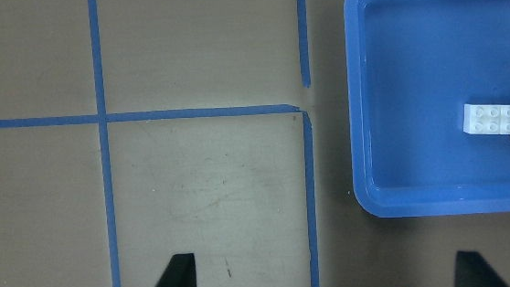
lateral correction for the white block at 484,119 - right
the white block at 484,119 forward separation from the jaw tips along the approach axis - 0.311 metres
